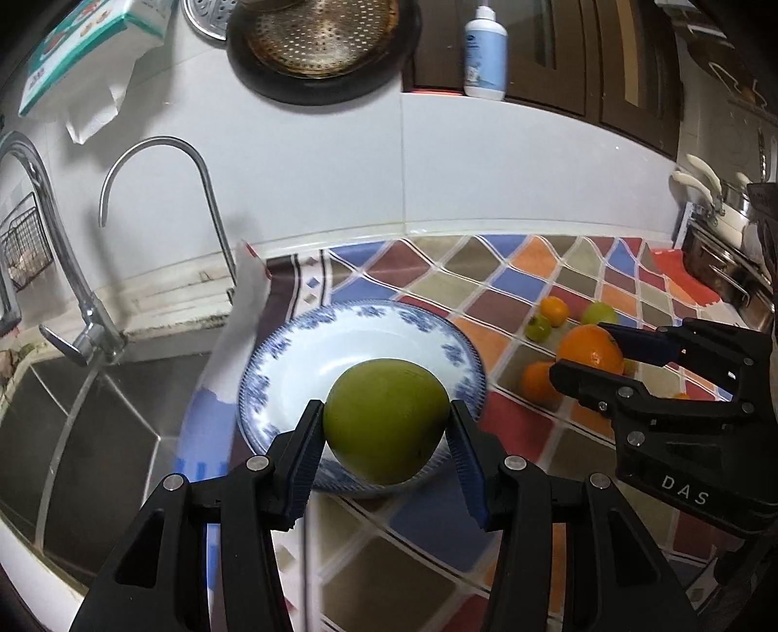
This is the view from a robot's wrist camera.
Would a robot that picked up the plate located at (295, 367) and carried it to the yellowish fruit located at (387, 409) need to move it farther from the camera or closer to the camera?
Closer

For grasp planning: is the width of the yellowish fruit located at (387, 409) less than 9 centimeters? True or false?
True

